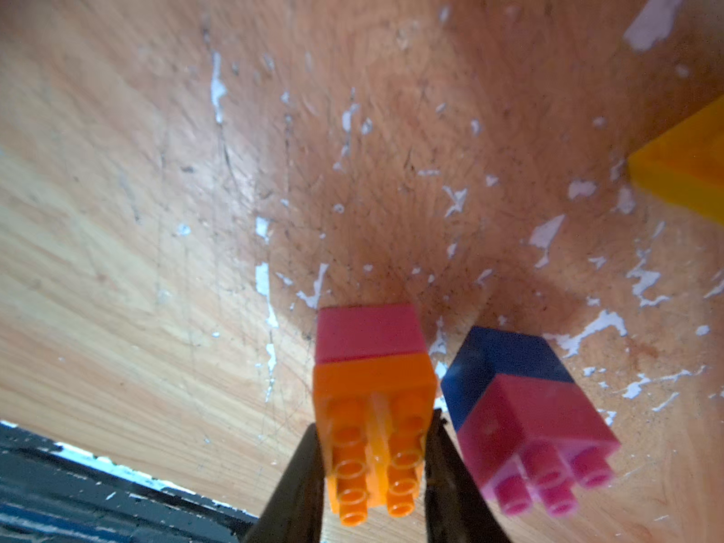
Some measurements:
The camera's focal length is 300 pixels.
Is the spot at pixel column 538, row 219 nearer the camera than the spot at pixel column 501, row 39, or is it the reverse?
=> the spot at pixel column 501, row 39
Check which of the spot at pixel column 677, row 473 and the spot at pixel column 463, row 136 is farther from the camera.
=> the spot at pixel column 677, row 473
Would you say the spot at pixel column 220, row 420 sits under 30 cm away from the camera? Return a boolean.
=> true
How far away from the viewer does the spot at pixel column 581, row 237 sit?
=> 9.1 cm
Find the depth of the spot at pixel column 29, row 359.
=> 10.2 cm
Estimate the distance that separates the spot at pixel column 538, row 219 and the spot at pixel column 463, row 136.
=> 3.4 cm
